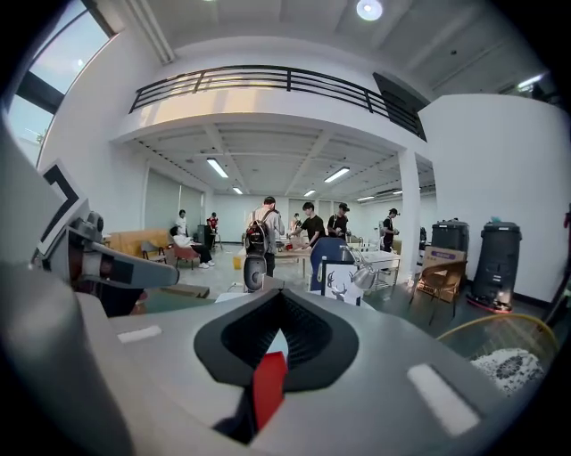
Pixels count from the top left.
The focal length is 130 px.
What's the z-distance of the silver desk lamp at pixel (364, 274) from the camera?
1: 1.0 ft
2: 4.3 ft
3: 2.1 ft

1

how far is it pixel (387, 284) to the silver desk lamp at pixel (364, 274)
1: 4.2 ft
2: 2.3 ft
3: 7.7 ft
4: 1.2 ft

3

How much is the distance from pixel (175, 224) to pixel (382, 213)?
1: 15.9 ft
2: 22.9 ft

2

Range to pixel (309, 115)?
1: 7.3 ft
2: 4.7 ft

2

I'd like to know which is nearer the camera: pixel (387, 284) or pixel (175, 224).
1: pixel (175, 224)
2: pixel (387, 284)

2

camera distance: pixel (175, 187) less than pixel (382, 213)?
1: Yes
2: No

1

Estimate the camera's range to pixel (256, 188).
1: 14.8 ft
2: 4.0 ft
3: 2.1 ft
4: 7.7 ft

1

Could you estimate how far pixel (186, 138) is from the camera?
1: 6.9 ft
2: 14.0 ft

1

